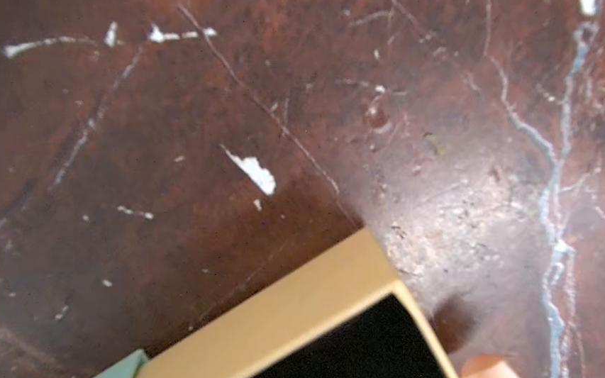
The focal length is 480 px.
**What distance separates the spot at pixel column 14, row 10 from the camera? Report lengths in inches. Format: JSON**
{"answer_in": 4.0}

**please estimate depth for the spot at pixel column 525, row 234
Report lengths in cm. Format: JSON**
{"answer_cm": 11.6}

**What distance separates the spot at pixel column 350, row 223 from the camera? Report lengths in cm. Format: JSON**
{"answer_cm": 11.4}

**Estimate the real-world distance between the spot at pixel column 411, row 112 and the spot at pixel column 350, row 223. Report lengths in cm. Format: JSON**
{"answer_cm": 2.8}

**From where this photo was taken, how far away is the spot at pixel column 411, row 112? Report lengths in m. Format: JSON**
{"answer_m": 0.108}

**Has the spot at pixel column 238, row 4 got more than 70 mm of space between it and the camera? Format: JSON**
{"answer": true}

